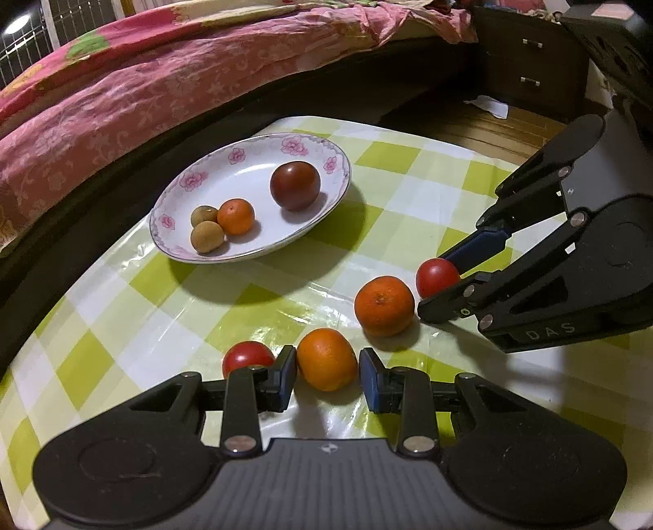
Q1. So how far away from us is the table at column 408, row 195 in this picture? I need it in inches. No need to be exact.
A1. 10 inches

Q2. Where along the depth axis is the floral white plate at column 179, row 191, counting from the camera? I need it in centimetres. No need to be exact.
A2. 27 centimetres

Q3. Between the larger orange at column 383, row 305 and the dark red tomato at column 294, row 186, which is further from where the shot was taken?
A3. the dark red tomato

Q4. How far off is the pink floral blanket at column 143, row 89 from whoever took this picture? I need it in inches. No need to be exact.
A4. 9 inches

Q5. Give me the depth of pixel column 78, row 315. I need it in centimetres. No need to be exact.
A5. 21 centimetres

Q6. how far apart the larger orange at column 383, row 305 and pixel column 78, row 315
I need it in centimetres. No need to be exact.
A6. 27 centimetres

